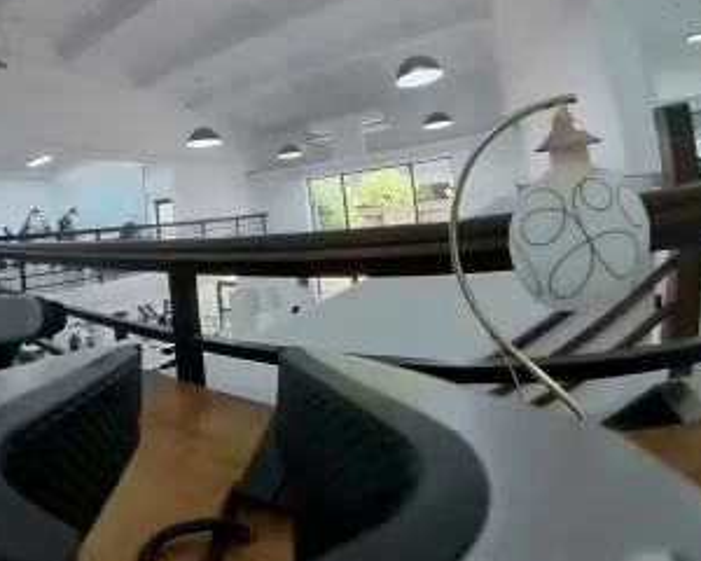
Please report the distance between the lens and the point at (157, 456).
0.48 m

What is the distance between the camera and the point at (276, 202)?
7.05 m

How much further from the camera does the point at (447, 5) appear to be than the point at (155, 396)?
3.76 m

